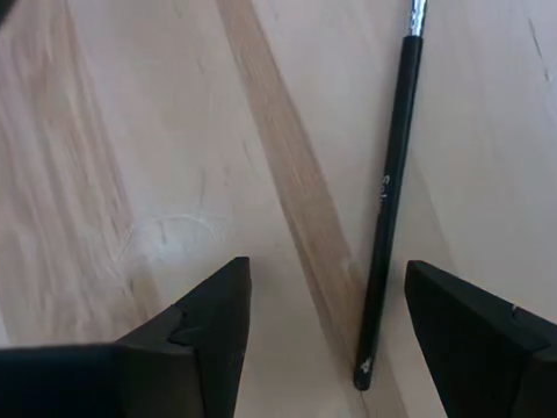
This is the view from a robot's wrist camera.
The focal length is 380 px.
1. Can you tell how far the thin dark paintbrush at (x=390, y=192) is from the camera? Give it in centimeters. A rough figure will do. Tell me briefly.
The thin dark paintbrush at (x=390, y=192) lies at roughly 11 cm from the camera.
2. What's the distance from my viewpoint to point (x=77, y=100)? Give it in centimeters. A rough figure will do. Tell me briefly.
The distance between the lens and point (x=77, y=100) is 12 cm.
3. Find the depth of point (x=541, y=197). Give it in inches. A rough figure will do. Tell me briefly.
Measured from the camera, point (x=541, y=197) is 4 in away.
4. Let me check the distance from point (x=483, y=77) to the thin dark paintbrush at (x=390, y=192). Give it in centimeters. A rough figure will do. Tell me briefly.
The straight-line distance between point (x=483, y=77) and the thin dark paintbrush at (x=390, y=192) is 5 cm.
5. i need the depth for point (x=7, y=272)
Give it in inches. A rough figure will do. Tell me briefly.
Point (x=7, y=272) has a depth from the camera of 5 in.
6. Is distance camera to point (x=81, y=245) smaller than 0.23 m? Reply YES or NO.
YES
